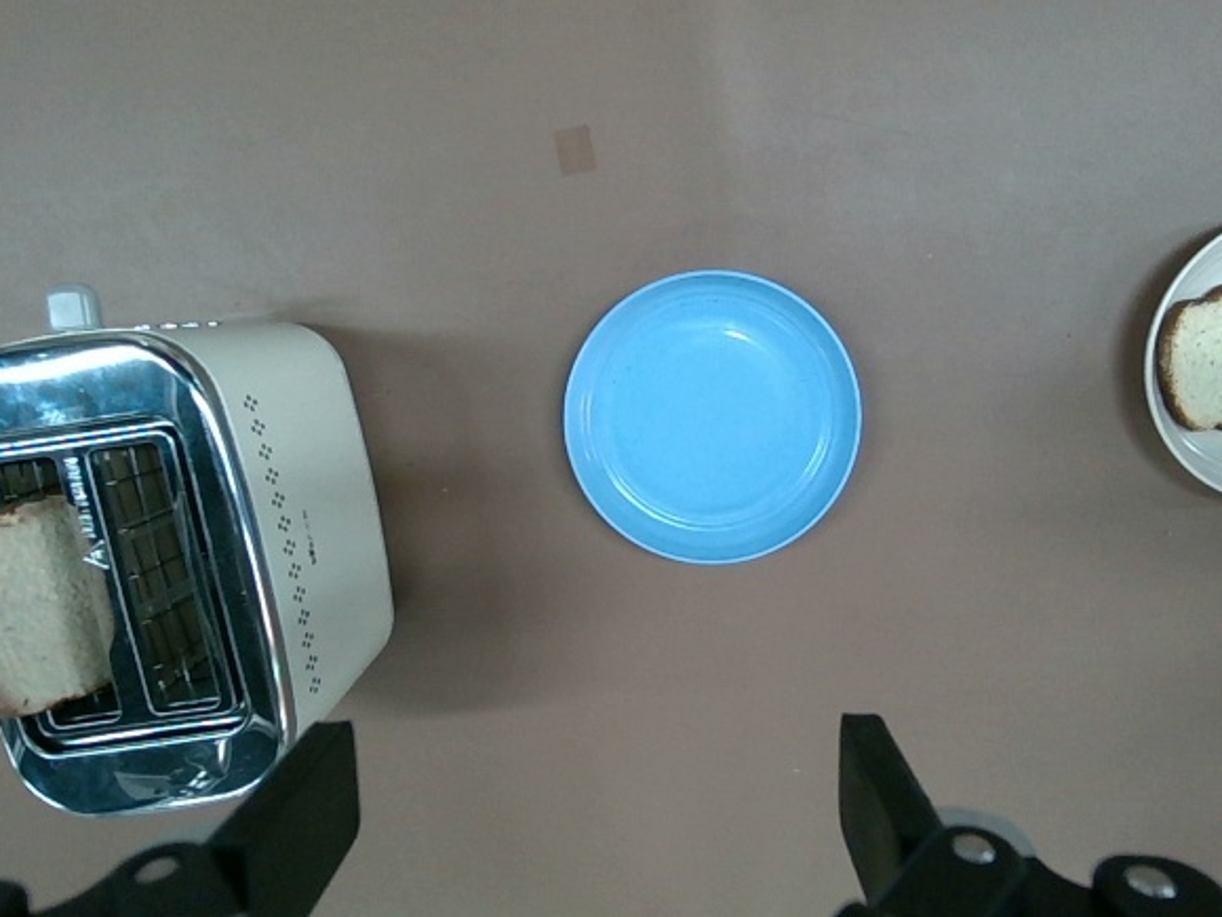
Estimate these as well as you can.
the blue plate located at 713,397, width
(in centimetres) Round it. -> about 20 centimetres
